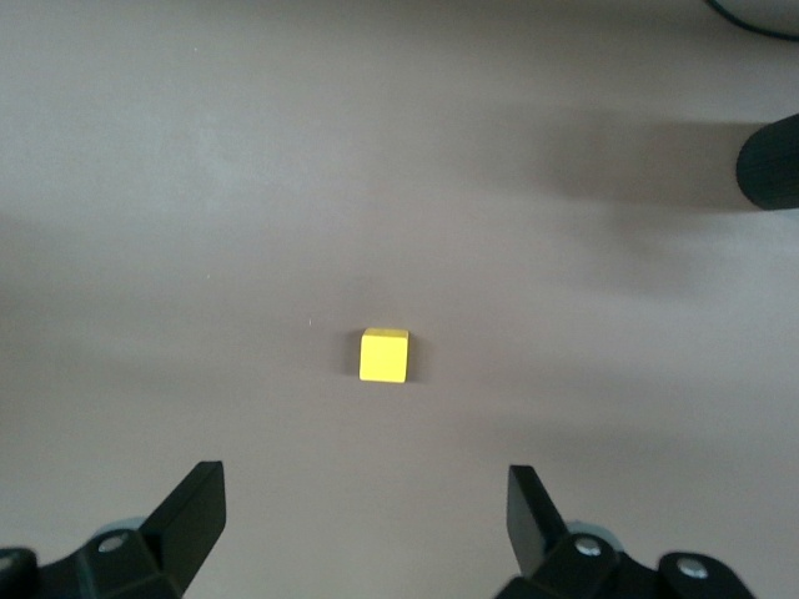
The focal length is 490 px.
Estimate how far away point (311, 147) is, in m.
0.54
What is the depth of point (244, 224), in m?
0.56
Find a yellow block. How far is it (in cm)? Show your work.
Location: (385, 355)
Opposite edges: (360, 354), (408, 357)
Size in pixels = √((408 - 360)² + (357 - 354)²) = 48 px
Physical size ≈ 5.2 cm
Distance from the camera = focal length × physical size / size in pixels = 490 × 5.2 / 48 = 53.1 cm
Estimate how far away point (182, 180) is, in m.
0.55
